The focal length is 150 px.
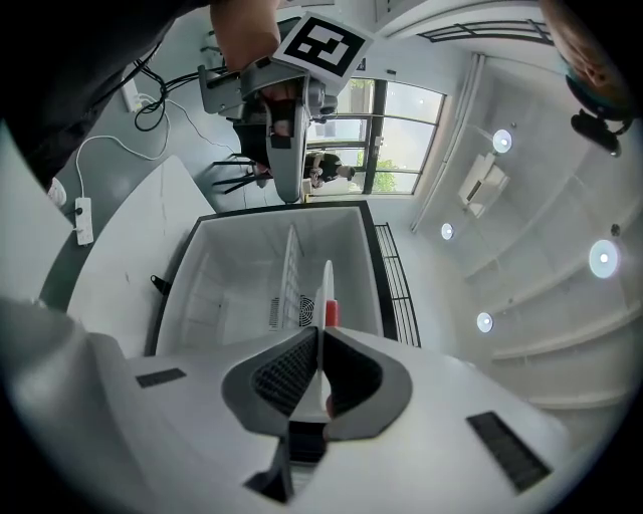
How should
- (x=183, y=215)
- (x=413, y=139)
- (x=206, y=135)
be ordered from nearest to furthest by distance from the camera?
1. (x=183, y=215)
2. (x=206, y=135)
3. (x=413, y=139)

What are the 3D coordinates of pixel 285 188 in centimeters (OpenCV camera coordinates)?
(-4.1, -7.5, 16.3)

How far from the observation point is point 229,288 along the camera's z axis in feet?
1.46

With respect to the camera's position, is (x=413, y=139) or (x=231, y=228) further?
(x=413, y=139)

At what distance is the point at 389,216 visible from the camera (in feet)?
17.59

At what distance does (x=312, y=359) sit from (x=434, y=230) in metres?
6.82

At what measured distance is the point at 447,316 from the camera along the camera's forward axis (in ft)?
11.93

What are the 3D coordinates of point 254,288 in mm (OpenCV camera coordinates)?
(-216, 113, 457)

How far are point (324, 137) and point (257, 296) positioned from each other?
4765 millimetres

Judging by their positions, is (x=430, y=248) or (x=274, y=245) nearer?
(x=274, y=245)

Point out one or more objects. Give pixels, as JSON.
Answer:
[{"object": "meat", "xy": [332, 314]}, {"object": "plate", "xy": [328, 281]}]

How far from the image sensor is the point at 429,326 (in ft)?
11.94

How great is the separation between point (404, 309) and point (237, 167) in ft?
17.13

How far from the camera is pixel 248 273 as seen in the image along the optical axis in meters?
0.49

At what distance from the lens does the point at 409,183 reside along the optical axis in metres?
4.56

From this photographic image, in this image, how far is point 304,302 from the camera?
0.41 m

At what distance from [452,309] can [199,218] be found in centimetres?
587.2

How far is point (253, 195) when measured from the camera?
2.34 metres
